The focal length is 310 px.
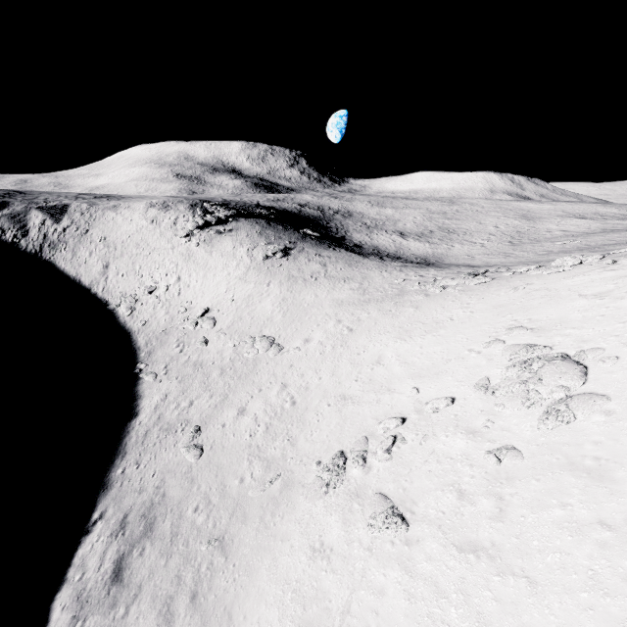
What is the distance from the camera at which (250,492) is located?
14375 millimetres

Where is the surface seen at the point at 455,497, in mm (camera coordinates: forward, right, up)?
(9461, 4272, -5544)

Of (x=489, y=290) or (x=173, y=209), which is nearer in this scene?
(x=489, y=290)

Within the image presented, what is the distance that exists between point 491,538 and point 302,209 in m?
78.7

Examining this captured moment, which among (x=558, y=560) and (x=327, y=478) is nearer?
(x=558, y=560)

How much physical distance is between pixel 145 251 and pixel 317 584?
1744 inches

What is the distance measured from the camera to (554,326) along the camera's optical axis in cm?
1389

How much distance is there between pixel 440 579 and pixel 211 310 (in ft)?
107

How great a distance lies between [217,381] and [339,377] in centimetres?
1087

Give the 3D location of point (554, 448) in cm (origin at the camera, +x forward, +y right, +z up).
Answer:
(893, 688, -384)

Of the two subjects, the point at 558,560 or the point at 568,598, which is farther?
the point at 558,560

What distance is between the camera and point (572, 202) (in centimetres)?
7725

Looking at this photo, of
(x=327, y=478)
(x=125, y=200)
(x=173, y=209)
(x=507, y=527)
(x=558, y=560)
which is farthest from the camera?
(x=125, y=200)

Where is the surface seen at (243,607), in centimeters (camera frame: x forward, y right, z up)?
(955, -213, -897)

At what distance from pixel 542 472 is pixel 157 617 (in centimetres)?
1295

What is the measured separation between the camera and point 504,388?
11750 millimetres

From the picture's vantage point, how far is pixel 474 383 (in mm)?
13609

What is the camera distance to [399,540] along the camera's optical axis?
926cm

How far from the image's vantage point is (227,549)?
12.0 metres

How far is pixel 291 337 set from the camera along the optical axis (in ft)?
92.3

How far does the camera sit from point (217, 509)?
14.2m

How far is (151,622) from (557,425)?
14447 millimetres

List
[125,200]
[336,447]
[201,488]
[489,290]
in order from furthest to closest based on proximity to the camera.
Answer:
[125,200] → [489,290] → [201,488] → [336,447]
